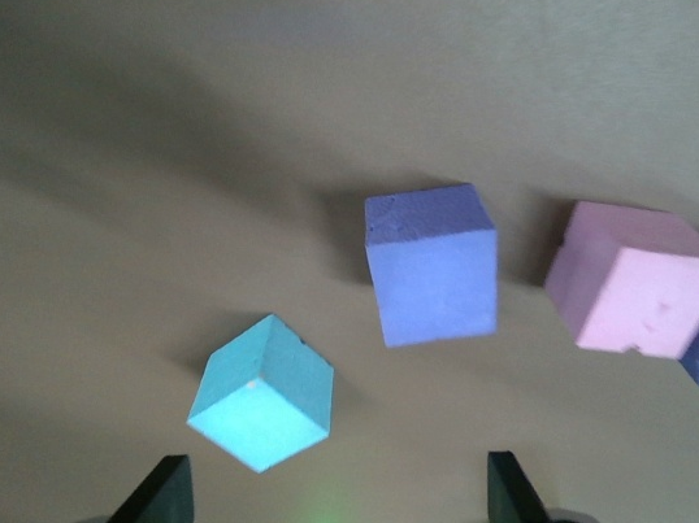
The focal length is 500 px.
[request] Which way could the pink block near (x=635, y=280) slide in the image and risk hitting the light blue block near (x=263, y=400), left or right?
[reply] Left.
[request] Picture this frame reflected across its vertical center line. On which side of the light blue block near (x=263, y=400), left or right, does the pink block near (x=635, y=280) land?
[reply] Left.
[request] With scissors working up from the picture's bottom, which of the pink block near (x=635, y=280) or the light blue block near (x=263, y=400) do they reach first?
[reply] The light blue block.
